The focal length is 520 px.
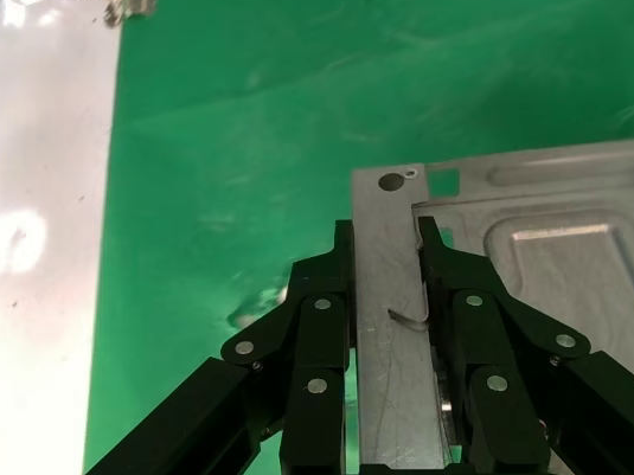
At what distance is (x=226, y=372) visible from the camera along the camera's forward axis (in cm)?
10.2

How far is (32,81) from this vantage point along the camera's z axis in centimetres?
53.6

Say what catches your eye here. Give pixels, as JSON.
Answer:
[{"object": "embossed plate", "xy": [580, 278]}]

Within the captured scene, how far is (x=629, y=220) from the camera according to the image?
0.565ft

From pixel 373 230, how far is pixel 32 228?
423mm

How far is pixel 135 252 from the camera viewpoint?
10.42 inches

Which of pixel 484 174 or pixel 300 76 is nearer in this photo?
pixel 484 174

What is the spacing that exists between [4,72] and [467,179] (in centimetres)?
55.8

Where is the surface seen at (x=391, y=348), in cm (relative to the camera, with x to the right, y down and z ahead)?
(1.9, 2.8, 13.1)

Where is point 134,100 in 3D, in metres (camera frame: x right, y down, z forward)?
(-0.102, -0.077, 0.294)

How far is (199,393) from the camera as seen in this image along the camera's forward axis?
97mm

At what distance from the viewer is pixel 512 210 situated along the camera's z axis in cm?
18.3

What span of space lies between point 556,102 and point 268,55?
143 millimetres

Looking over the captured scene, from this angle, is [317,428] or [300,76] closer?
[317,428]

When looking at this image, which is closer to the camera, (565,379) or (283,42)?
(565,379)

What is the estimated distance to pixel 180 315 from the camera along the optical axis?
0.805 feet

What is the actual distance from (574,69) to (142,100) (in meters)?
0.221

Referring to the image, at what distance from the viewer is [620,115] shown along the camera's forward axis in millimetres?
191
